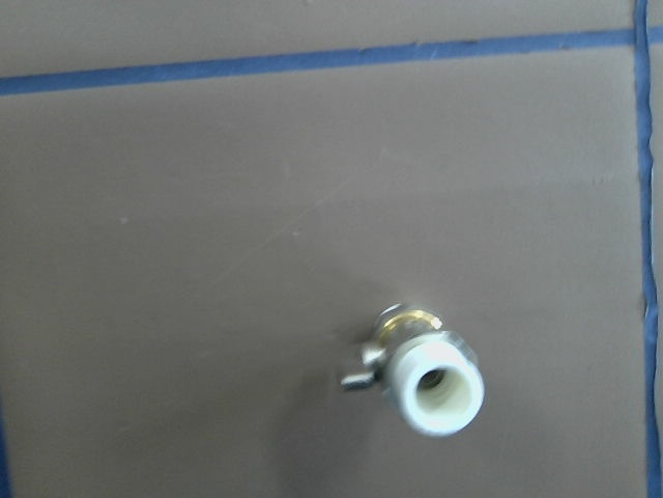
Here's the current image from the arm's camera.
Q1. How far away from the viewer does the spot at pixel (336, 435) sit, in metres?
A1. 0.287 metres

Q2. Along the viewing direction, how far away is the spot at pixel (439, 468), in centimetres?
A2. 29.0 centimetres

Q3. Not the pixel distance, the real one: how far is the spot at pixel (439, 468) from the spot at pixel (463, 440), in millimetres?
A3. 22 millimetres

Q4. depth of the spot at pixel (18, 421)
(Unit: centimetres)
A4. 28.2 centimetres

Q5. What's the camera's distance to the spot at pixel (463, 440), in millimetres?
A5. 289 millimetres

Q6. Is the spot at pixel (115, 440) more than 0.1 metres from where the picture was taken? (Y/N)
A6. Y

